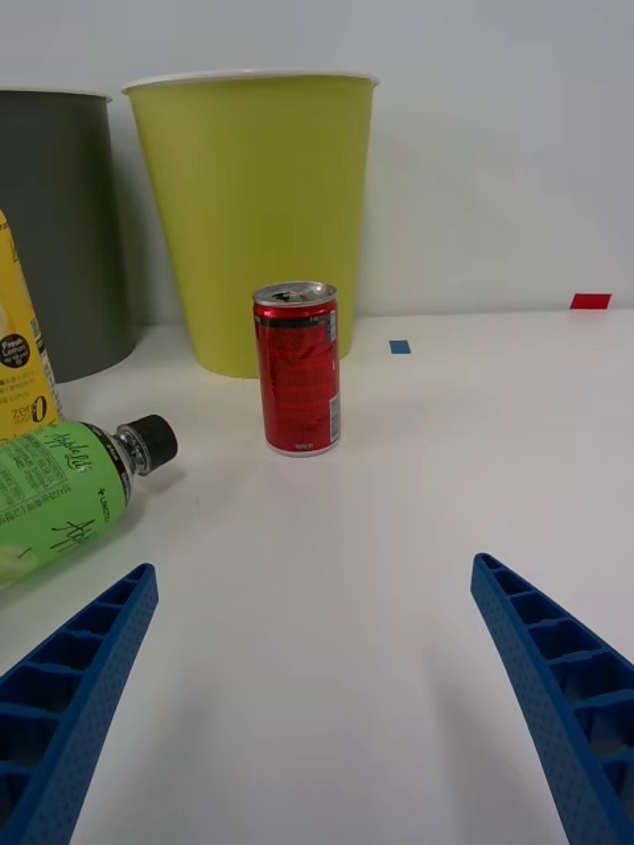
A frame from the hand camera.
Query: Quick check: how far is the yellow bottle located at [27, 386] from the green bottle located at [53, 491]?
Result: A string stretched from the yellow bottle located at [27, 386] to the green bottle located at [53, 491] would measure 12.6 centimeters.
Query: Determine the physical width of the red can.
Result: From the image, the width of the red can is estimated at 5.0 centimeters.
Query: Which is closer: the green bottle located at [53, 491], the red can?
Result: Between the green bottle located at [53, 491] and the red can, the one that comes first in depth is the green bottle.
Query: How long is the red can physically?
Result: End to end, the red can spans about 11.1 centimeters.
